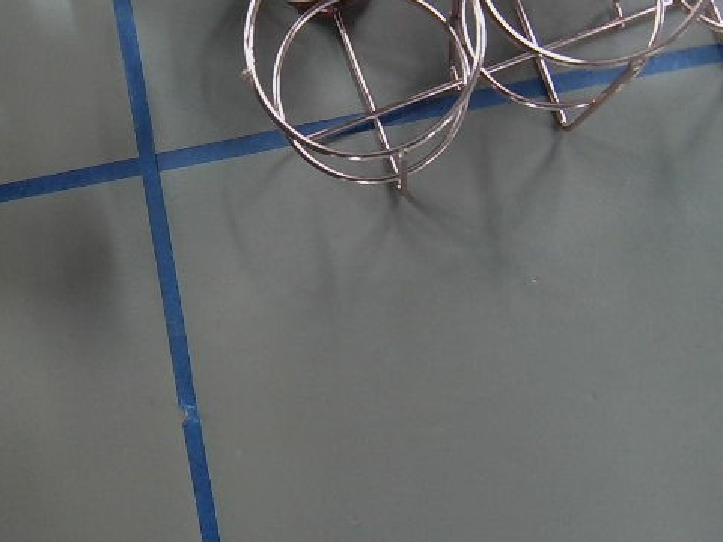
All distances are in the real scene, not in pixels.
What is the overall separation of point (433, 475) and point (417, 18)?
0.780 ft

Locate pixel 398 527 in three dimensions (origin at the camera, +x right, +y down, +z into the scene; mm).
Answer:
(19, 133, 363)

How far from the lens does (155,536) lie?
0.37 metres

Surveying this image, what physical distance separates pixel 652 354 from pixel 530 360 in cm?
6.0

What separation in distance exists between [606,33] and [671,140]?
64 mm

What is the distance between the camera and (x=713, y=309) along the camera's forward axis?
1.171ft

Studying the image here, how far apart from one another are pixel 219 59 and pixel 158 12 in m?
0.04

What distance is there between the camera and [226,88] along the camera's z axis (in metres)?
0.38

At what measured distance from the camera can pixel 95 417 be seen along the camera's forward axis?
374 millimetres

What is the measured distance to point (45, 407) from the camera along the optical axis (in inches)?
14.80

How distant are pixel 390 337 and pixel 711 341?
0.16m

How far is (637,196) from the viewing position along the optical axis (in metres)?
0.36

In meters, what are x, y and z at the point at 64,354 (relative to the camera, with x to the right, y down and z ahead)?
(-0.162, 0.046, 0.376)

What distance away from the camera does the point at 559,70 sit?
36.4 centimetres

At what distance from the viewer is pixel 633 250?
36.0 centimetres

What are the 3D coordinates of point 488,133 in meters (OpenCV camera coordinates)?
(0.066, -0.071, 0.366)

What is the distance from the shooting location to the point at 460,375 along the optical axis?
1.192 feet

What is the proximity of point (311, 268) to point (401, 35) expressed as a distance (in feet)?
0.43
